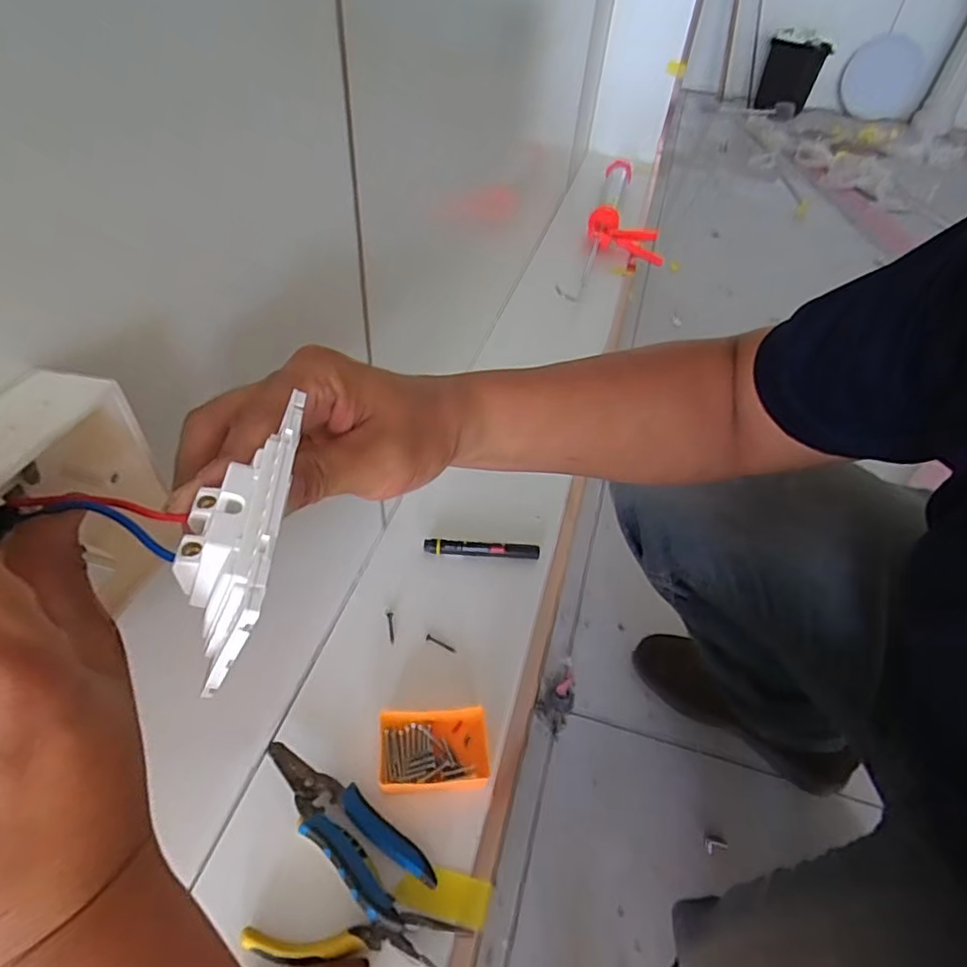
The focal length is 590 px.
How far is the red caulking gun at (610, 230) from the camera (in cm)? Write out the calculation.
Edge pixels: (556, 293), (659, 253)
True span parallel to the image plane ≈ 21.4 cm
Span in pixels = √((659 − 556)² + (293 − 253)²) = 110 px
Distance = focal length × true span ÷ span in pixels = 590 × 21.4 ÷ 110 = 114.8 cm
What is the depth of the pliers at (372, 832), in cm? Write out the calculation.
Edge pixels: (270, 743), (400, 920)
True span parallel to the image plane ≈ 17.4 cm
Span in pixels = √((400 − 270)² + (920 − 743)²) = 220 px
Distance = focal length × true span ÷ span in pixels = 590 × 17.4 ÷ 220 = 46.7 cm
